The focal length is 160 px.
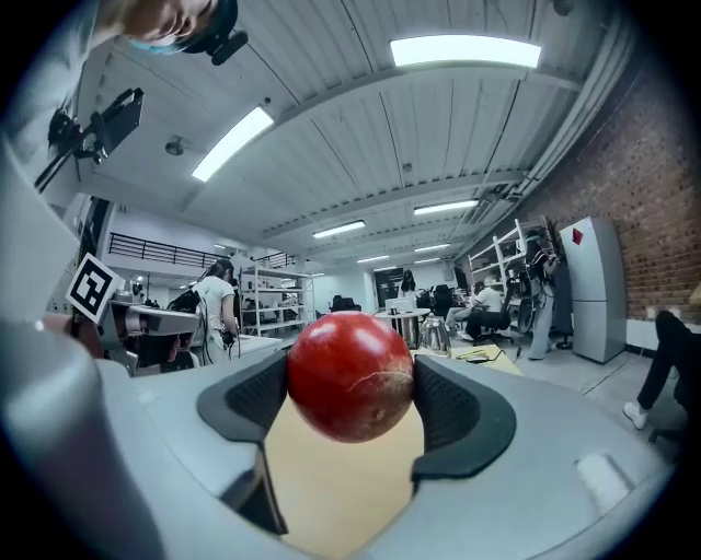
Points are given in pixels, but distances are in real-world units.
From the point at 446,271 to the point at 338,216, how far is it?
3.98 m

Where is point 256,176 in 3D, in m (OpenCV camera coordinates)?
(-1.349, -1.427, 1.967)

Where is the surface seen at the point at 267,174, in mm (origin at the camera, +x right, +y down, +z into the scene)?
(-1179, -1441, 1975)

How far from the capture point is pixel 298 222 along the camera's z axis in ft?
11.09

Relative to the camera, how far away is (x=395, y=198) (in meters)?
2.64

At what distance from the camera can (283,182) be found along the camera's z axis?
7.196 ft

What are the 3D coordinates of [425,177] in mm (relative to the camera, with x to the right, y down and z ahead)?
(1204, -1607, 2329)

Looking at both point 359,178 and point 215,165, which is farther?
point 359,178

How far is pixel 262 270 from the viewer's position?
3193 millimetres

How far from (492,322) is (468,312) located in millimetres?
563

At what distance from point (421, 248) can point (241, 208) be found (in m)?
4.81

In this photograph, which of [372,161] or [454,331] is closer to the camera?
[372,161]

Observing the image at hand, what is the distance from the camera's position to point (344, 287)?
553.2 centimetres

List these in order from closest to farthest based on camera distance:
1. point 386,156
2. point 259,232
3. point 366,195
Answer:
point 386,156 < point 366,195 < point 259,232

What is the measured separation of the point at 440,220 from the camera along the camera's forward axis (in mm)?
3938

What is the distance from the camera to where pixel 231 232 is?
3260 mm

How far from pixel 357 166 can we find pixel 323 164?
47.4 cm

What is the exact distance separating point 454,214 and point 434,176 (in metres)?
1.83

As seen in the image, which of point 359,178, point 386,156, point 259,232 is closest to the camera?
point 386,156

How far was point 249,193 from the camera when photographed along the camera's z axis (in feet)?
7.43

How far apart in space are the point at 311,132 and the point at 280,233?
2.47 metres

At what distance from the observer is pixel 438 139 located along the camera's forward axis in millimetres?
1575

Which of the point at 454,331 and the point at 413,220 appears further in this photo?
the point at 413,220
